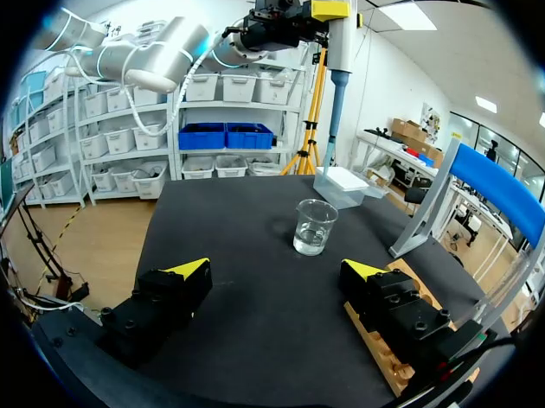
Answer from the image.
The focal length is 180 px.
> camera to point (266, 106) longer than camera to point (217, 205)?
Yes.
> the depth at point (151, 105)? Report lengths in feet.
3.7 ft.
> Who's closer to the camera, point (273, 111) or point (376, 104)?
Point (273, 111).
